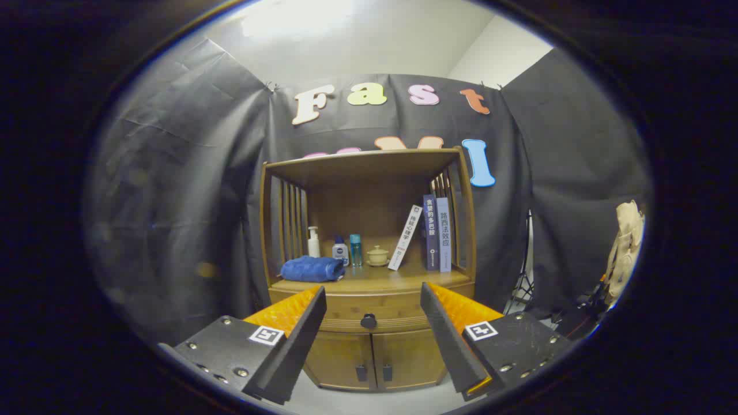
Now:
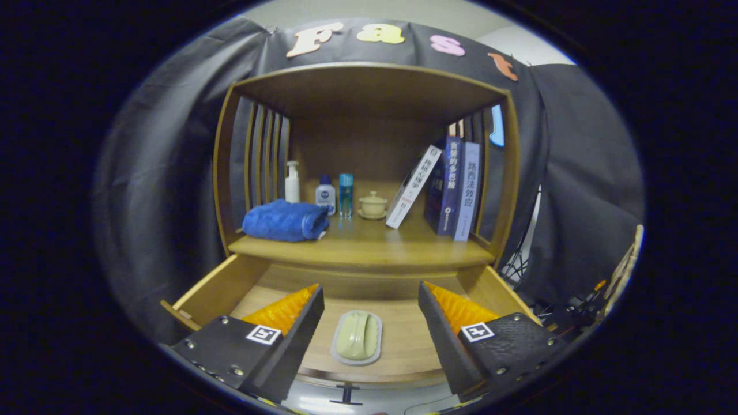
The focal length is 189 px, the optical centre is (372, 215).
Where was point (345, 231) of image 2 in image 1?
[358, 276]
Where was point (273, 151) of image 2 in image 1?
[297, 218]
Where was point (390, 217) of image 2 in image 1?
[390, 262]
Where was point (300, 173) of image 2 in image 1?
[319, 235]
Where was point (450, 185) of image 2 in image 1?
[430, 233]
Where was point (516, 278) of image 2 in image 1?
[528, 297]
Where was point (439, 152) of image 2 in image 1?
[420, 209]
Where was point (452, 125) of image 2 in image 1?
[433, 181]
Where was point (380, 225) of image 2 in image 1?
[384, 269]
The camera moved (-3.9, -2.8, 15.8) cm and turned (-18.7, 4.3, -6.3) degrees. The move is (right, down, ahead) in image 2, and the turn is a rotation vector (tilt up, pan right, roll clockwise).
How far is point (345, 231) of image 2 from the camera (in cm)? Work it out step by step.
Match in image 1: (358, 276)
Lens distortion: too large to triangulate
Depth by eye: about 42.9 cm
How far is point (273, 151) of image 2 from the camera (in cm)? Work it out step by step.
Match in image 1: (297, 218)
Lens distortion: too large to triangulate
Depth by eye: about 45.1 cm
